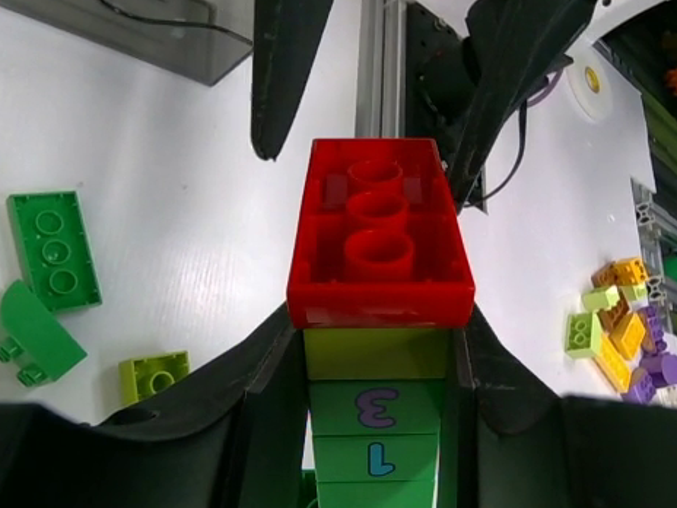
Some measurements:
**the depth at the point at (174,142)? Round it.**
38 centimeters

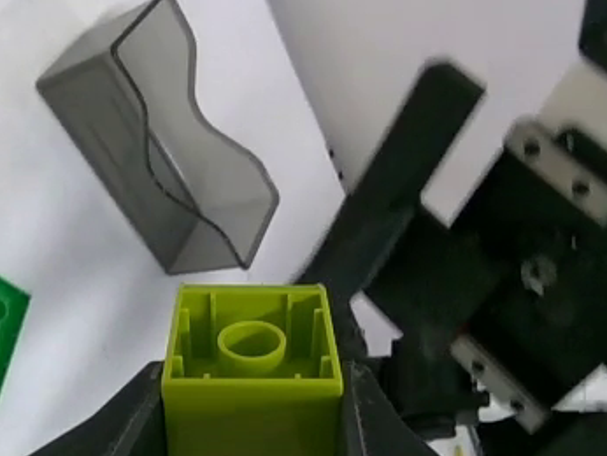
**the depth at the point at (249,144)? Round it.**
61 centimeters

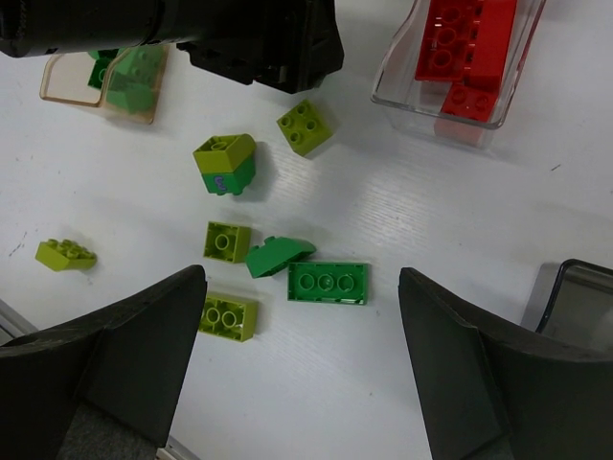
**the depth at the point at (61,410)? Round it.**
7 centimeters

